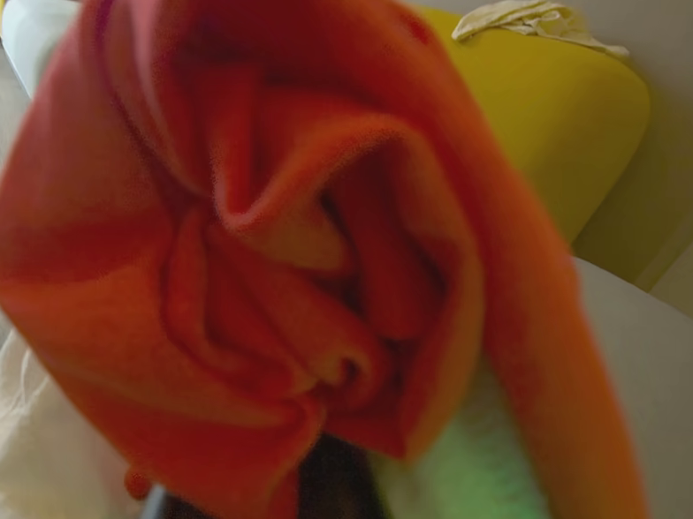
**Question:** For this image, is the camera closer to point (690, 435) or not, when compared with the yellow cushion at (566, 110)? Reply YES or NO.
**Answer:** YES.

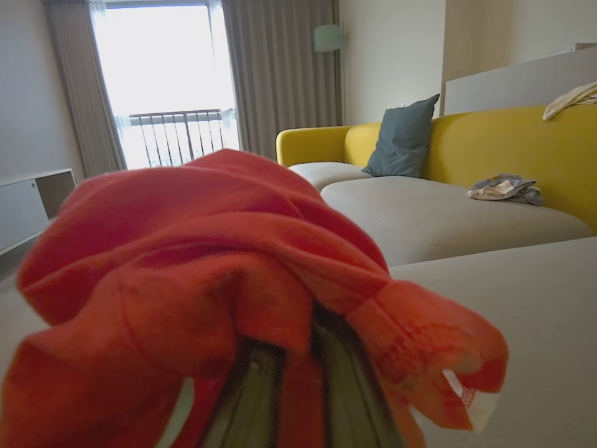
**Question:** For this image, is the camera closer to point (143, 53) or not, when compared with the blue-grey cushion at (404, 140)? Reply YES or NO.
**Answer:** NO.

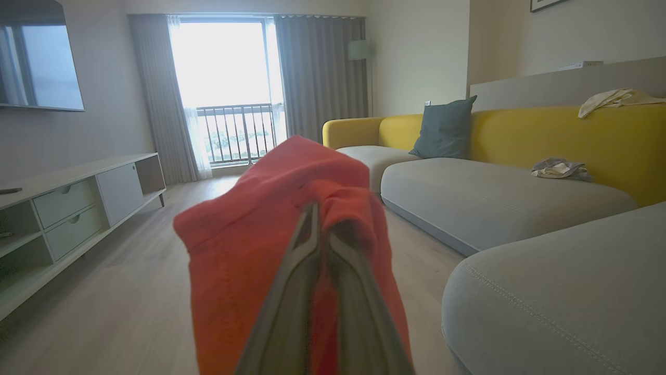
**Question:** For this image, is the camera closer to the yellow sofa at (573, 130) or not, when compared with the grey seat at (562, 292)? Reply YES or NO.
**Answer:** NO.

